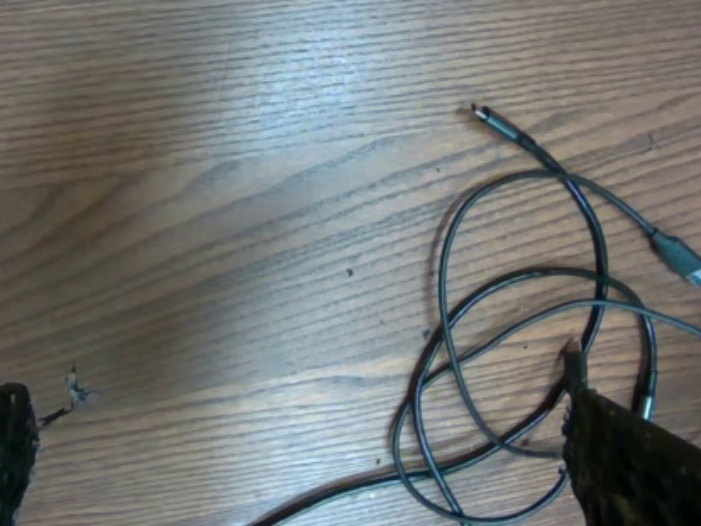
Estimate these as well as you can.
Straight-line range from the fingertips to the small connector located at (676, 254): 306 mm.
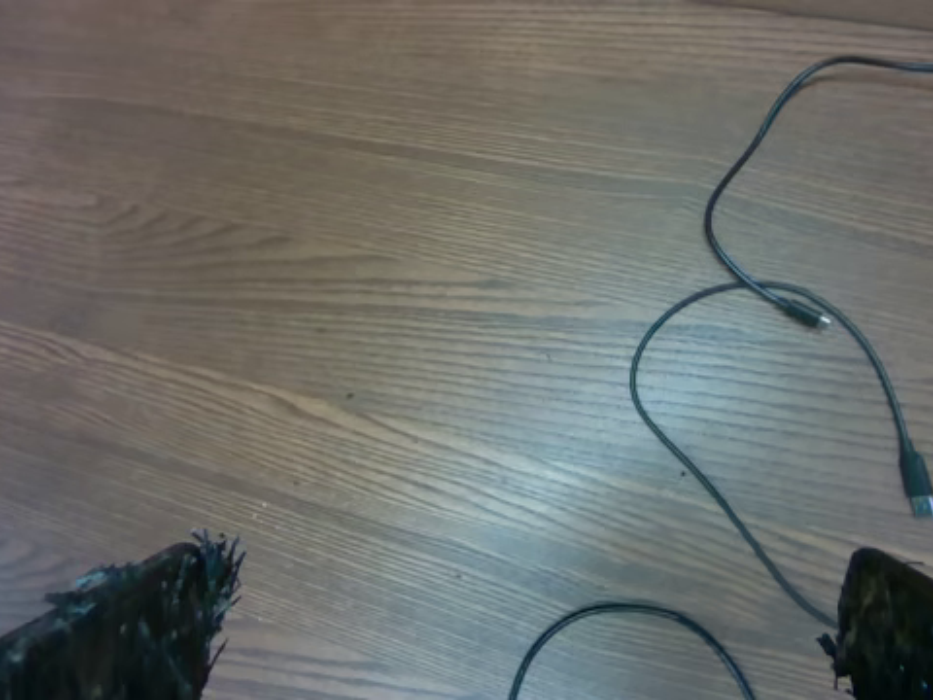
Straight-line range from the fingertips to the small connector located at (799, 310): 391 mm.
